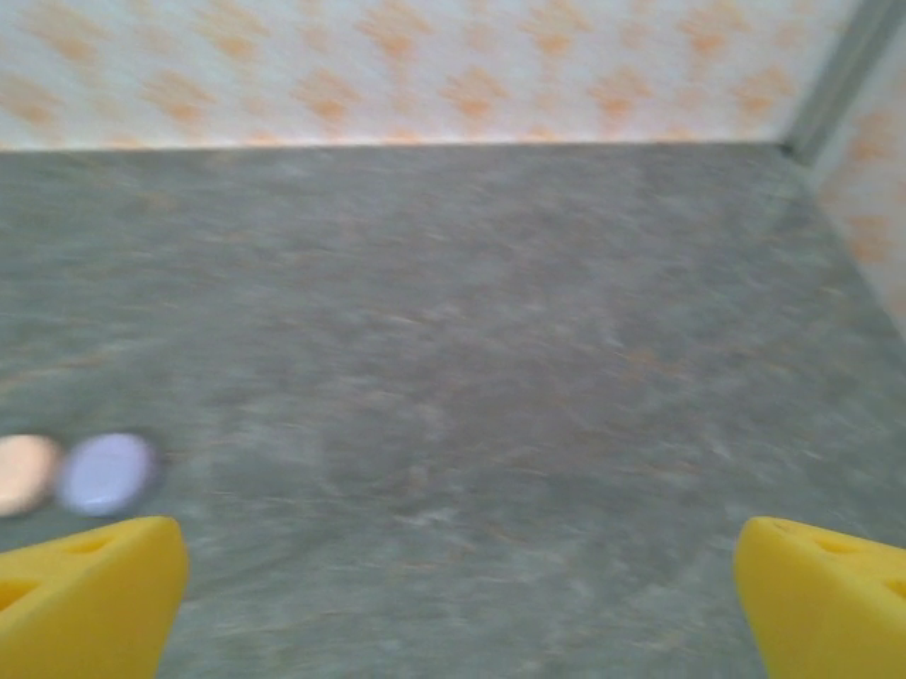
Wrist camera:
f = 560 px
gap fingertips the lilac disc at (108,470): 30.9 cm
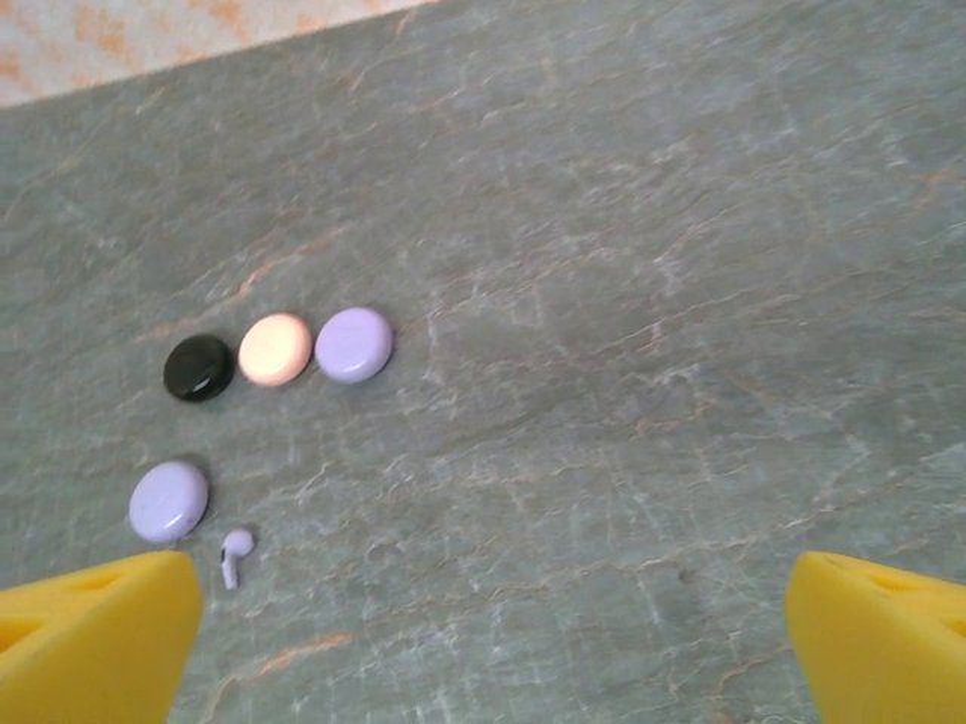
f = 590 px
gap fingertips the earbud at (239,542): 29.7 cm
